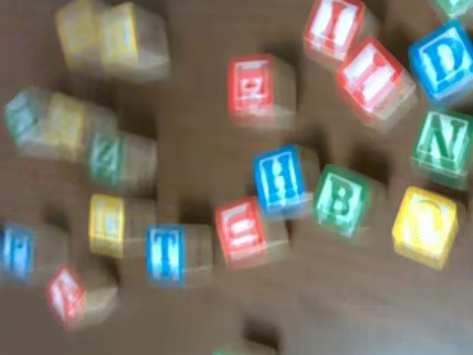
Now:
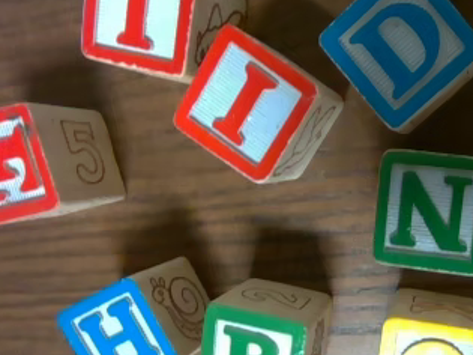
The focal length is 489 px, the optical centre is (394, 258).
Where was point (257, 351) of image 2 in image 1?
[343, 192]
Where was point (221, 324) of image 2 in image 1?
[329, 175]
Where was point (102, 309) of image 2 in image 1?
[276, 157]
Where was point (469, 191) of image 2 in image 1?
[461, 130]
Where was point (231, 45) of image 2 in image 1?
[370, 44]
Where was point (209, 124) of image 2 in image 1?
[350, 78]
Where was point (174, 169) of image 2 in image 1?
[324, 103]
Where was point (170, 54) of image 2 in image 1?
[341, 43]
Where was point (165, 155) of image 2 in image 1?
[321, 95]
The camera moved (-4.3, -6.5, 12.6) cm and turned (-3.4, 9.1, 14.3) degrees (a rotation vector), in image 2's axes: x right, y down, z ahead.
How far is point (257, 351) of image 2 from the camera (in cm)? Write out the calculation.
In image 1: (343, 192)
Lens distortion: small
With the camera's turn undone = (343, 192) rotated by (3.4, -9.1, -14.3) degrees = (243, 185)
Shift in y = 185 - 351 = -166 px
Pixels from centre = 185 - 258 = -73 px
Depth = (focal length * move down - pixels from centre * move ahead) / shift = (489 * (-6.5) - (-73) * 12.6) / (-166) = (-3178.5 - (-919.8)) / (-166) = -2258.7 / (-166) = 13.6 cm
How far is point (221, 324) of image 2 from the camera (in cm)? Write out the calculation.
In image 1: (329, 175)
Lens distortion: small
With the camera's turn undone = (329, 175) rotated by (3.4, -9.1, -14.3) degrees = (224, 171)
Shift in y = 171 - 324 = -153 px
Pixels from centre = 171 - 258 = -87 px
Depth = (focal length * move down - pixels from centre * move ahead) / shift = (489 * (-6.5) - (-87) * 12.6) / (-153) = (-3178.5 - (-1096.2)) / (-153) = -2082.3 / (-153) = 13.6 cm
